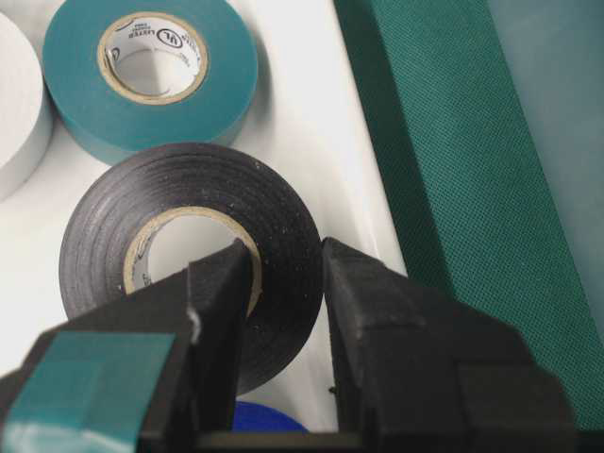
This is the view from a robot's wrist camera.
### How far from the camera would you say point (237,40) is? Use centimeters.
22.2 cm

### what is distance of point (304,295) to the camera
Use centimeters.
15.6 cm

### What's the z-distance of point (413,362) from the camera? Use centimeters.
8.2 cm

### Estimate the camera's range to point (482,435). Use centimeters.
7.8 cm

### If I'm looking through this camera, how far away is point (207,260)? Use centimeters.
13.1 cm

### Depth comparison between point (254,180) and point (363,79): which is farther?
point (363,79)

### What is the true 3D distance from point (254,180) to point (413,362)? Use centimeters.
8.4 cm

